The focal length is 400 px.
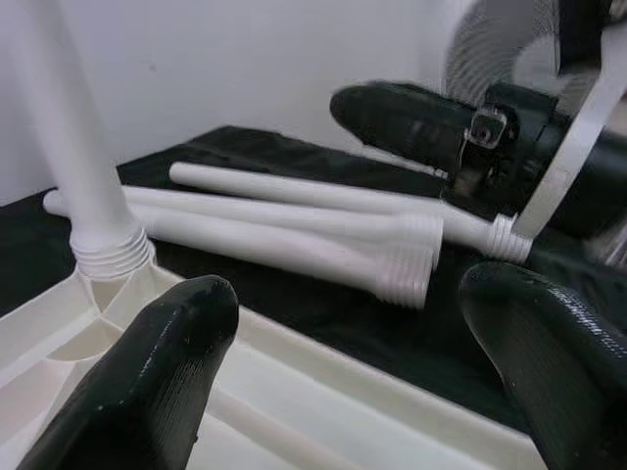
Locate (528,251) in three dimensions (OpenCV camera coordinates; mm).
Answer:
(198, 12, 364)

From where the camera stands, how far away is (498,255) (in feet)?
1.21

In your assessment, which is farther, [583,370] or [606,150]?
[606,150]

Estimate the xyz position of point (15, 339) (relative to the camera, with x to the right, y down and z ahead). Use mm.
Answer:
(-189, 64, 246)

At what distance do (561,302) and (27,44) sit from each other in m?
0.28

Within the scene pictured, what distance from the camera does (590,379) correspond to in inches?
2.41

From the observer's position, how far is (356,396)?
24.1cm

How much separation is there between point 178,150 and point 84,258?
338mm

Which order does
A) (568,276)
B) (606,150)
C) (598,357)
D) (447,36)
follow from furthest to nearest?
1. (447,36)
2. (568,276)
3. (606,150)
4. (598,357)

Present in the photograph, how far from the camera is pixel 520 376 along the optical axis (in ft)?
0.26

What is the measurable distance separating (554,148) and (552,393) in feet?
0.40

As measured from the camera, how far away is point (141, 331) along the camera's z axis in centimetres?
7.0

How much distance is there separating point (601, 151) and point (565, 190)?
2.0 centimetres

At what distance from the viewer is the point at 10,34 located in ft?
0.72

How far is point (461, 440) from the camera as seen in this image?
211 millimetres

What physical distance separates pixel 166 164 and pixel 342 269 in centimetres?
33.8

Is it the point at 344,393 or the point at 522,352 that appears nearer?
the point at 522,352

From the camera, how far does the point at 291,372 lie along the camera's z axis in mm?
257

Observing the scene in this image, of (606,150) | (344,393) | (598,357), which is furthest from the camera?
(344,393)

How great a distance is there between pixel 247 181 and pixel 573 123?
1.140 feet

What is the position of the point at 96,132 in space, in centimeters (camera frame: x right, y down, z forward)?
(-14.4, -6.9, 25.7)

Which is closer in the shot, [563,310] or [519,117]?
[563,310]

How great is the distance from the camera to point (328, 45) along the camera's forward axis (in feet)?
2.74
